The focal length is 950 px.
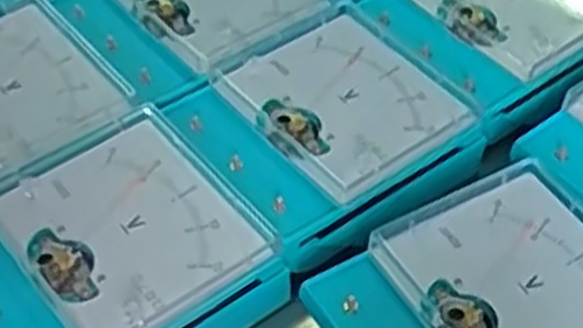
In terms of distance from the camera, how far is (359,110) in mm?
427

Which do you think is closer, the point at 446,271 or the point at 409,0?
the point at 446,271

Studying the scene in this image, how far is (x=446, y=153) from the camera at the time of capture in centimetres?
42.0

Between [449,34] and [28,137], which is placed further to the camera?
[449,34]

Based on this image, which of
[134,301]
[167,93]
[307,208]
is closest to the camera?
[134,301]

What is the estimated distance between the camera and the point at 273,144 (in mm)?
418

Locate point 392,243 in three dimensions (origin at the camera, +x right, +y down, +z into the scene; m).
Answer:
(0.040, 0.032, 0.372)

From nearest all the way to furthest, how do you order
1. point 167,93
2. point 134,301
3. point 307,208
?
point 134,301 < point 307,208 < point 167,93

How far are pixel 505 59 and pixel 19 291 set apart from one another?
0.797ft

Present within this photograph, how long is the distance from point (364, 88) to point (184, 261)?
125mm

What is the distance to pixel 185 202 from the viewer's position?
0.391 meters

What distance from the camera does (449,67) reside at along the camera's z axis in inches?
17.53

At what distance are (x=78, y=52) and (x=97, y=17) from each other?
0.028 metres

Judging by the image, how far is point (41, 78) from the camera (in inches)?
17.50

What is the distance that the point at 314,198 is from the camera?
39.2cm

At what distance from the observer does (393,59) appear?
44.9 centimetres

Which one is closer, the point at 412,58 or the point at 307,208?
the point at 307,208

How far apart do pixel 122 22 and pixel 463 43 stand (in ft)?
0.547

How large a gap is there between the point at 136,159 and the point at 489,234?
5.92 inches

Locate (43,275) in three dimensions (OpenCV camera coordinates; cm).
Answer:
(-9.5, 4.3, 36.8)

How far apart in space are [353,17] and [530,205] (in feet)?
0.454

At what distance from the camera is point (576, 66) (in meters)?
0.450

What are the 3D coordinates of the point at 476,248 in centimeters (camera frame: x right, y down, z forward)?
(7.3, 3.3, 37.1)
